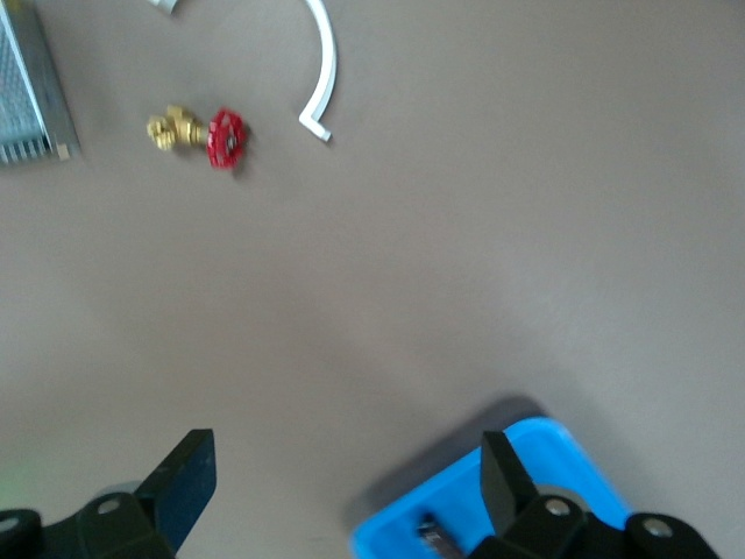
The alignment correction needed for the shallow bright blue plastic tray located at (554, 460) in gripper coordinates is 204 mm to the right and 157 mm down.
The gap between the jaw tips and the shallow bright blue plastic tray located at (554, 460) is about 403 mm.
